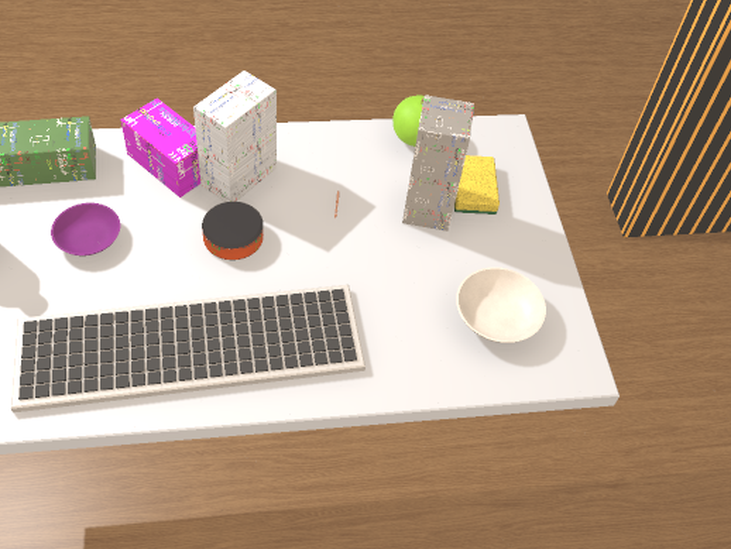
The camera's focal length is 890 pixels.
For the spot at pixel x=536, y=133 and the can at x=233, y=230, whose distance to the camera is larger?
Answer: spot at pixel x=536, y=133
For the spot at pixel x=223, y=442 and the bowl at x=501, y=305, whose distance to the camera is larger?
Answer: spot at pixel x=223, y=442
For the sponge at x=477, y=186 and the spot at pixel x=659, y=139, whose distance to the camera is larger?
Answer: spot at pixel x=659, y=139
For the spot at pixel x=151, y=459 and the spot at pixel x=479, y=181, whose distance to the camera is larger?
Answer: spot at pixel x=151, y=459
